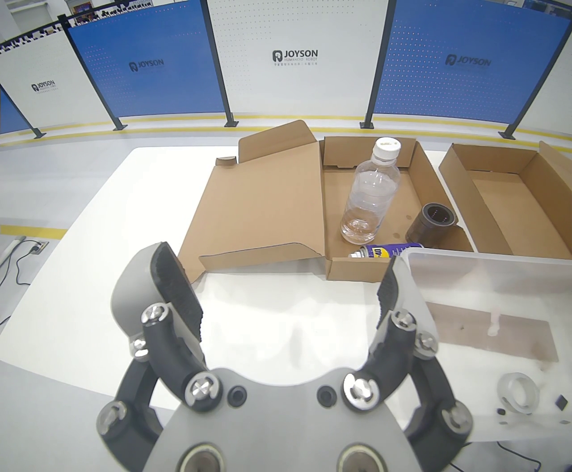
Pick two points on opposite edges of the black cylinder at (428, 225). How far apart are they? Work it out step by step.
Actual span ≈ 5.1 cm
Edge pixels: (416, 217), (444, 235)
Span in pixels = √((444 − 416)² + (235 − 217)²) = 33 px
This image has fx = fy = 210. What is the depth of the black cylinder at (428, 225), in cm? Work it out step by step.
Depth = focal length × actual span ÷ span in pixels = 210 × 5.1 ÷ 33 = 32.5 cm
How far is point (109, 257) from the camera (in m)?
0.415
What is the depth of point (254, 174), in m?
0.485
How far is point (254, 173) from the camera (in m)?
0.489
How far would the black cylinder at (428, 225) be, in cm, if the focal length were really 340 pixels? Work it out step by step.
Depth = focal length × actual span ÷ span in pixels = 340 × 5.1 ÷ 33 = 52.5 cm
